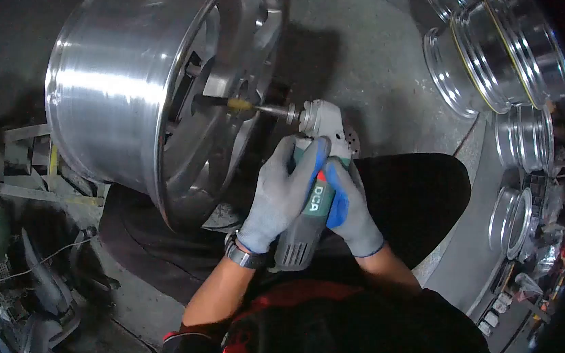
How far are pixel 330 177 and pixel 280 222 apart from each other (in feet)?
0.267

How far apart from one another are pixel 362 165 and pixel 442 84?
0.713m

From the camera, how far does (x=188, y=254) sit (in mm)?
307

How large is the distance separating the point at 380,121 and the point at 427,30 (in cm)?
62.8

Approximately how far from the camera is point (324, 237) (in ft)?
1.312

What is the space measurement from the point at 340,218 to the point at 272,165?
0.123 m

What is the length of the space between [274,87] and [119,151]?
509mm

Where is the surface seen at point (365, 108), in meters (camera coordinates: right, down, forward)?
(0.316, -0.252, 0.709)

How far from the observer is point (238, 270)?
0.880 ft

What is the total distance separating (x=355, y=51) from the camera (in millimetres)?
686

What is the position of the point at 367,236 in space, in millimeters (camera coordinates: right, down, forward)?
(129, 90, 289)

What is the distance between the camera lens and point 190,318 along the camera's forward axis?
0.262 meters

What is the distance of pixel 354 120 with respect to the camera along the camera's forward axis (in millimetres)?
710

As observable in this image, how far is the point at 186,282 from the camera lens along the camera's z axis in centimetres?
31.0

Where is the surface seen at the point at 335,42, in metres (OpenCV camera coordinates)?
(0.221, -0.523, 0.681)

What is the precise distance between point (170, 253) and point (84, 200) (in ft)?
2.799

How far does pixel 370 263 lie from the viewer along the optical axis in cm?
30.0

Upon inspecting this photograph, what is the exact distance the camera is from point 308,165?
242 mm
